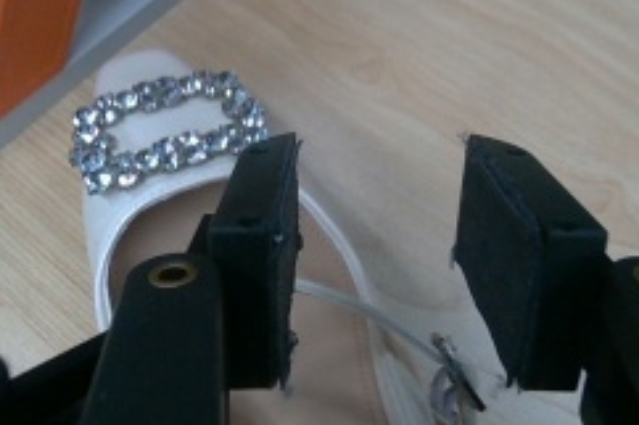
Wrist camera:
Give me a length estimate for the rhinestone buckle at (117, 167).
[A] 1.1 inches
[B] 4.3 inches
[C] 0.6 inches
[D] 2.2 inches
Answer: D
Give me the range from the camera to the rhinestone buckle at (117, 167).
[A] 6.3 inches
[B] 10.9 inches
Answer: A
